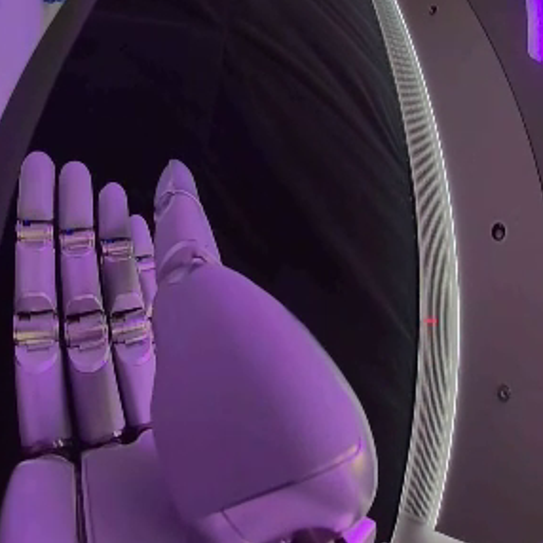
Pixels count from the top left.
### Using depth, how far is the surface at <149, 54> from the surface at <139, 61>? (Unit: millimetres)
Somewhere around 41 millimeters.

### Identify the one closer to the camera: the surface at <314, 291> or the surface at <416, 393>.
The nearer one is the surface at <314, 291>.

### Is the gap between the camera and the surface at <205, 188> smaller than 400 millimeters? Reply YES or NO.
NO

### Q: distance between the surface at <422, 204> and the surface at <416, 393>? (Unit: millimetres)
Close to 916 millimeters.

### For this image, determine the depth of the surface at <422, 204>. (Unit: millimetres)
Somewhere near 1530 millimeters.

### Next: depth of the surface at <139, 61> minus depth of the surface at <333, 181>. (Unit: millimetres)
That's about -435 millimeters.

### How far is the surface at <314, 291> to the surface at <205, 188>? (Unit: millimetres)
About 462 millimeters.

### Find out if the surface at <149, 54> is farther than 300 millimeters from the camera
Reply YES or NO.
YES

